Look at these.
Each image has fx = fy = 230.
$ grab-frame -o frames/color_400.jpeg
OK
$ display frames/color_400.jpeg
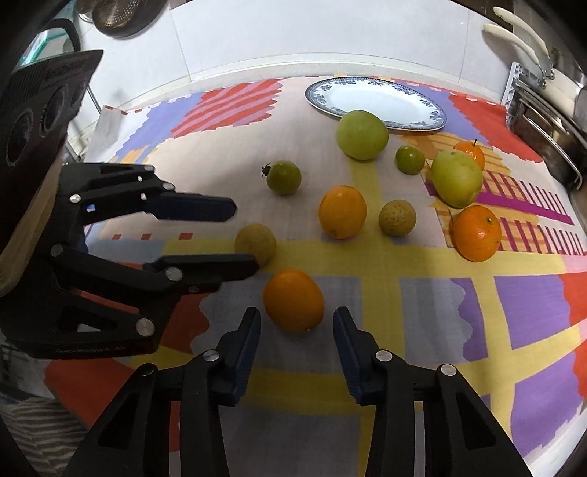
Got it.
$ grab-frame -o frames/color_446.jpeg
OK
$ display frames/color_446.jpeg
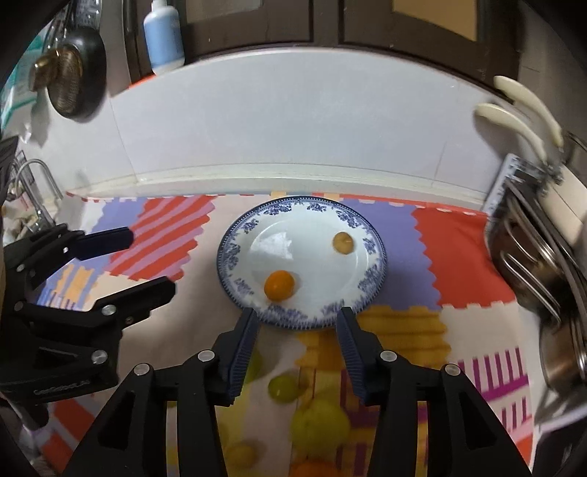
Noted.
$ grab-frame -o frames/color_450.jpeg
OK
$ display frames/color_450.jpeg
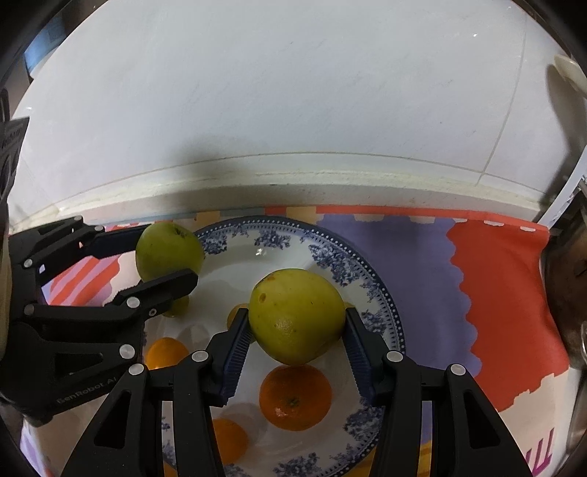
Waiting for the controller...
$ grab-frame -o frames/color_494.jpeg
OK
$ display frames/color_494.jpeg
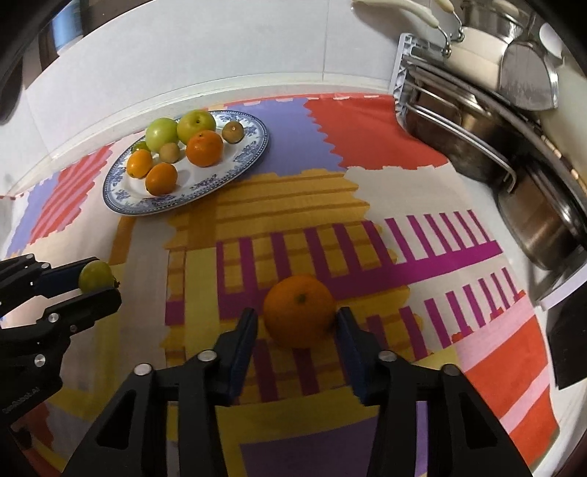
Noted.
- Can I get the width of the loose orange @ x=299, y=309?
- Around 4.0 cm.
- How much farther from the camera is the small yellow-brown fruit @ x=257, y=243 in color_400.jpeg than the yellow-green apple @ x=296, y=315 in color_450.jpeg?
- 4.2 cm.
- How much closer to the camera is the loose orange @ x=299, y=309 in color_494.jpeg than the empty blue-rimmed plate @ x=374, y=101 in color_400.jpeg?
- 17.3 cm.
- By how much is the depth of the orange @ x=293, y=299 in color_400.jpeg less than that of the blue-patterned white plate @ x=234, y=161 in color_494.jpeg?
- 10.3 cm.
